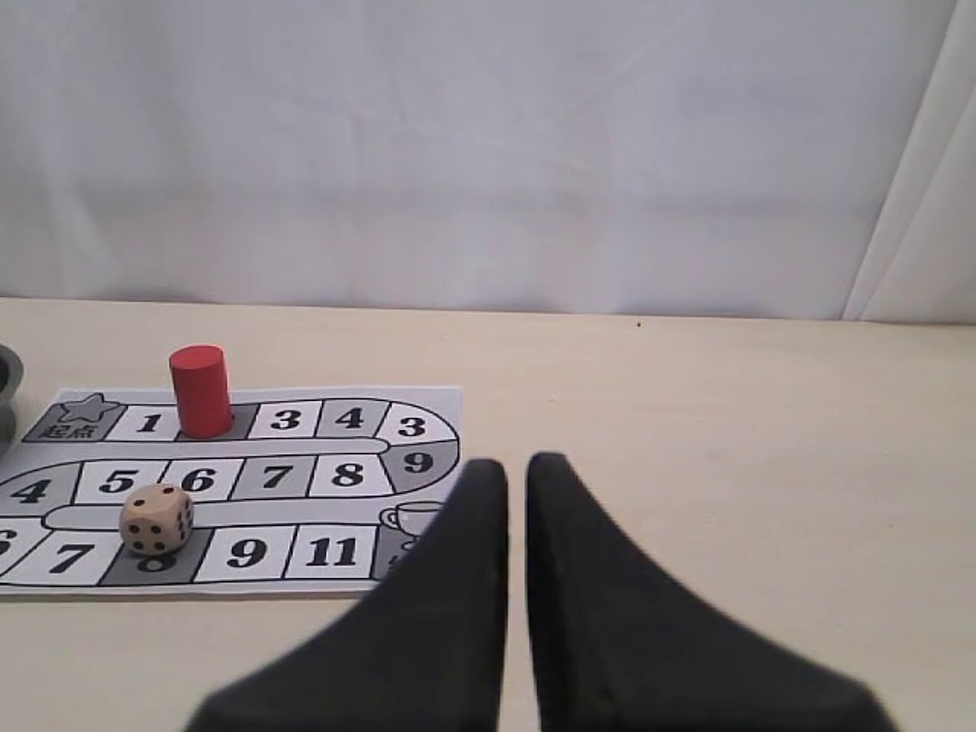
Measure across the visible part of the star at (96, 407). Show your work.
True span ≈ 3.6 cm
Endpoints: (63, 407), (115, 407)
Apparent span = 115 − 63 = 52 px
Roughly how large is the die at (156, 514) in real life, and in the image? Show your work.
True span ≈ 3.7 cm
Endpoints: (156, 484), (156, 554)
Apparent span = 554 − 484 = 70 px
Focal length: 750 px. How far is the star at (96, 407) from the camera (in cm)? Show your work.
Depth = focal length × true span / apparent span = 750 × 3.6 / 52 = 51.9 cm
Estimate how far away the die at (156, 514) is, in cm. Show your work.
Depth = focal length × true span / apparent span = 750 × 3.7 / 70 = 39.6 cm
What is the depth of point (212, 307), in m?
0.703
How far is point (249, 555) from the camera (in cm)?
41.3
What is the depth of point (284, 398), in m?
0.560
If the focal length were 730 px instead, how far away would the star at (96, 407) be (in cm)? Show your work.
Depth = focal length × true span / apparent span = 730 × 3.6 / 52 = 50.5 cm
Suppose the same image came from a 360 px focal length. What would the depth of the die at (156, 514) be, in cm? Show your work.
Depth = focal length × true span / apparent span = 360 × 3.7 / 70 = 19.0 cm
